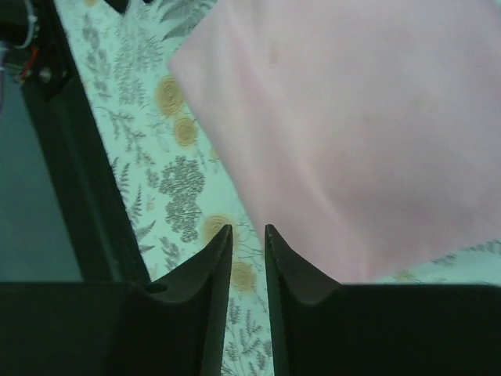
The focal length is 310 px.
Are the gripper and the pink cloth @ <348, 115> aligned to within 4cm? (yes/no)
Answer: No.
